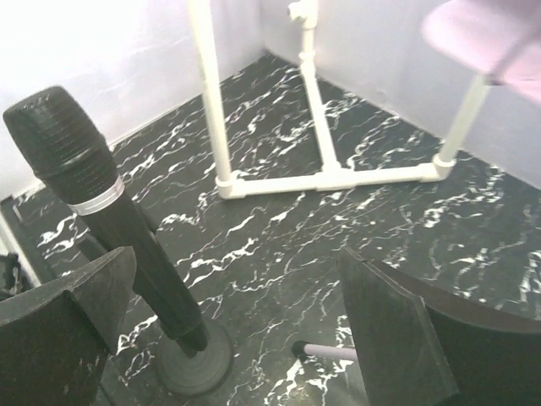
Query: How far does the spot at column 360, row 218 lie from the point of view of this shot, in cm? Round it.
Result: 63
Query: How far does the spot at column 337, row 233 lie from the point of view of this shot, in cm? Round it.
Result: 62
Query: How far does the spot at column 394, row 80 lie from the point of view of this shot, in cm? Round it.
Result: 76
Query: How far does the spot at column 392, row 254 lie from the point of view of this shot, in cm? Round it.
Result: 59
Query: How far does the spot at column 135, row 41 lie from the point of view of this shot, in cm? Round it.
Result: 73
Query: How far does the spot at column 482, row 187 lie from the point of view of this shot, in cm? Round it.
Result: 67
